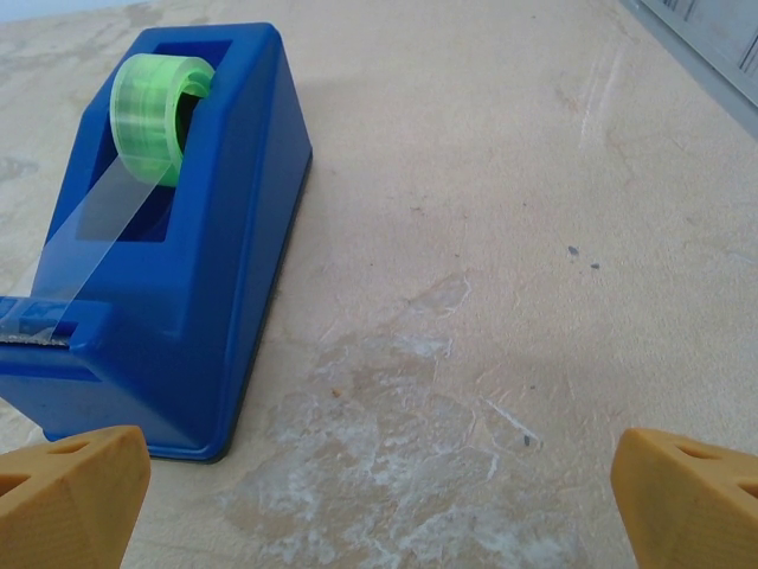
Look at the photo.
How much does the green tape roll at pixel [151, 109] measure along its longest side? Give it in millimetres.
39
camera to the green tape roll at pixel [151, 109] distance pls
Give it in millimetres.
138
